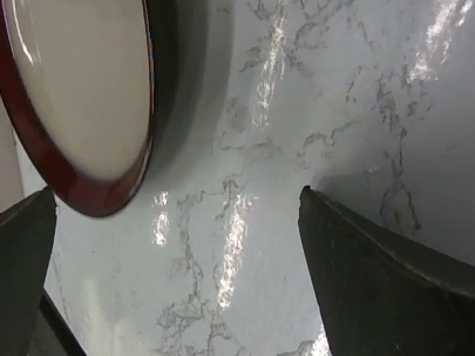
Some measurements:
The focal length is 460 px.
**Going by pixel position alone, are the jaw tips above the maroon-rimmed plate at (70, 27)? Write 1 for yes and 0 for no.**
0

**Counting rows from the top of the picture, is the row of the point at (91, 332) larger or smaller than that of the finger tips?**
larger

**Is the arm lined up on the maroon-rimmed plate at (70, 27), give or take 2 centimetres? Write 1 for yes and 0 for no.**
0

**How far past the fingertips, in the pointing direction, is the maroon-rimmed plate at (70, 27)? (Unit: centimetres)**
about 12.2 centimetres

